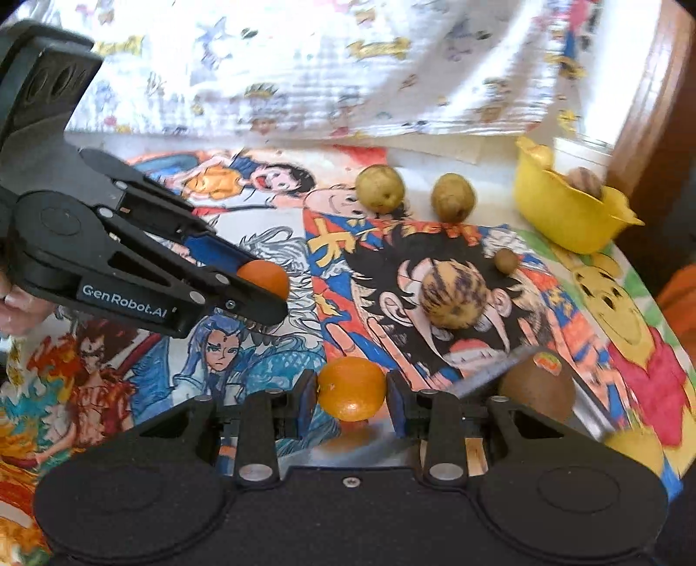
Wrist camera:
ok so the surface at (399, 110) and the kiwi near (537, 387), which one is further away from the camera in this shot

the surface at (399, 110)

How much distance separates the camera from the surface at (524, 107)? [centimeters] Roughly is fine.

36 cm

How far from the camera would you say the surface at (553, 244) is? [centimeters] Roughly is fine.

38 cm

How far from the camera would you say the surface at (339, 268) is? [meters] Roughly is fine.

0.27 m

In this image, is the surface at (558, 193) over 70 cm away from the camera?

no

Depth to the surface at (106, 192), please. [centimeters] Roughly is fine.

11 cm

